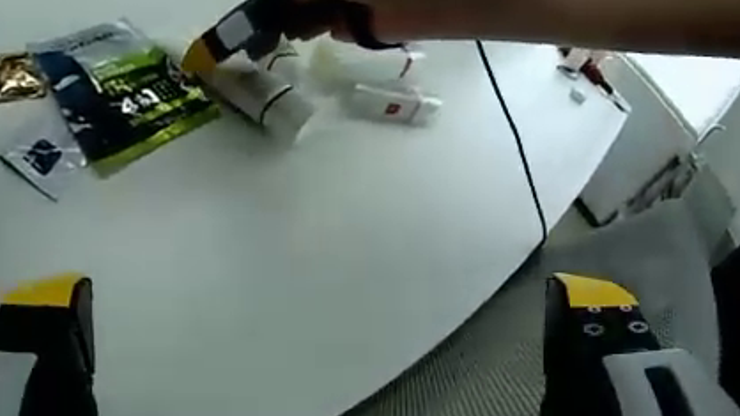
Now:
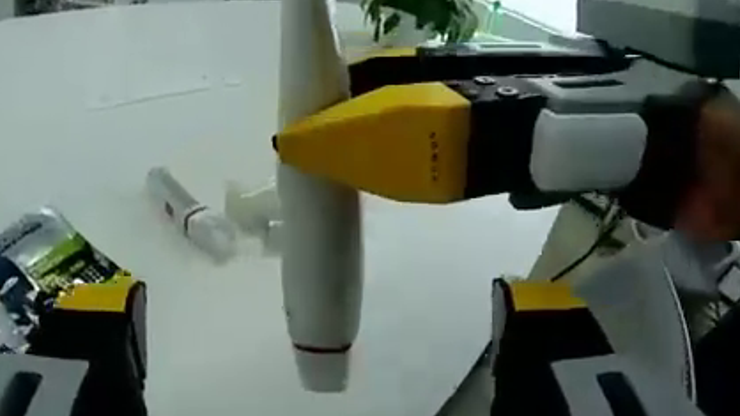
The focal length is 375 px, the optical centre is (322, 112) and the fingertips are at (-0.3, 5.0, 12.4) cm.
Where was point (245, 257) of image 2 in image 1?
[321, 115]
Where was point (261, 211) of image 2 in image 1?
[345, 75]
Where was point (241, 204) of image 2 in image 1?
[329, 62]
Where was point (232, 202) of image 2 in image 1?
[320, 58]
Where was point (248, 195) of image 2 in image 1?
[340, 56]
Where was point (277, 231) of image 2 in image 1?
[363, 95]
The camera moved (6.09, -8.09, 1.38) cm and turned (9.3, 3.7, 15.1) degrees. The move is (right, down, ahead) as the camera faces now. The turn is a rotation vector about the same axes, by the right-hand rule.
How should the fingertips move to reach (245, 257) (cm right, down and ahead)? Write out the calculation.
In image 1: (321, 115)
Lens distortion: too large to triangulate
Depth: about 34.2 cm
Right of the camera: about -7.5 cm
Down from the camera: about 14.2 cm
From the fingertips = (right, down, depth) - fingertips = (-7.5, 14.2, 34.2) - (-0.3, 5.0, 12.4) = (-7.2, 9.2, 21.8) cm
Is that point where the fingertips would close? no
